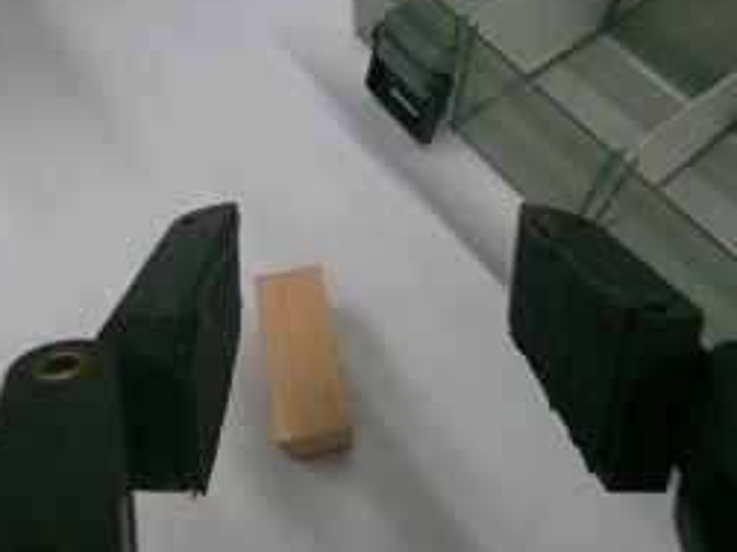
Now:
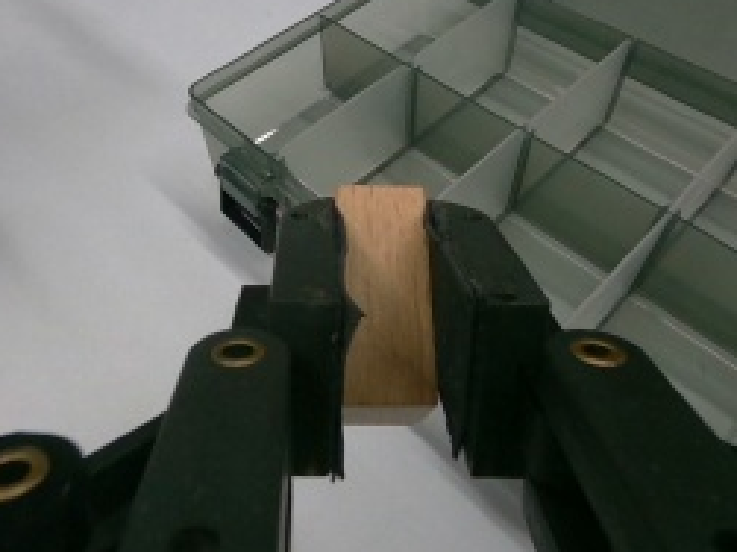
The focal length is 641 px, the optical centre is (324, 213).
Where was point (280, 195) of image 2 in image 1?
[458, 72]
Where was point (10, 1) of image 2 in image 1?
out of view
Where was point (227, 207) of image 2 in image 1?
[374, 81]
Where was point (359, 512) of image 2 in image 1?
[532, 480]
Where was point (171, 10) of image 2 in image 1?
out of view
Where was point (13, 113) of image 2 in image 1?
out of view
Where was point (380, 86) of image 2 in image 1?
out of view
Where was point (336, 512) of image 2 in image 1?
[502, 476]
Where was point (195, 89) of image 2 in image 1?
out of view
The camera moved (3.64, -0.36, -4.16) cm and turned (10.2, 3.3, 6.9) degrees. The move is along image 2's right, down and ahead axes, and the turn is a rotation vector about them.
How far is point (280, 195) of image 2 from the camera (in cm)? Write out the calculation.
Same point in image 1: (458, 72)
Lens distortion: small
With the camera's turn undone = (458, 72) rotated by (-10.2, -3.3, -6.9) degrees = (407, 177)
Shift in x = 407 - 280 = 127 px
Pixels from centre = 407 - 324 = 83 px
Depth = (focal length * move right - pixels from centre * move ahead) / shift = (641 * 3.64 - 83 * (-4.16)) / 127 = (2333.24 - (-345.28)) / 127 = 2678.52 / 127 = 21.1 cm
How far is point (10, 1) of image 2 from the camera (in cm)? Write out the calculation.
Same point in image 1: out of view, so can't triangulate
Depth by eye ≈ 34.6 cm
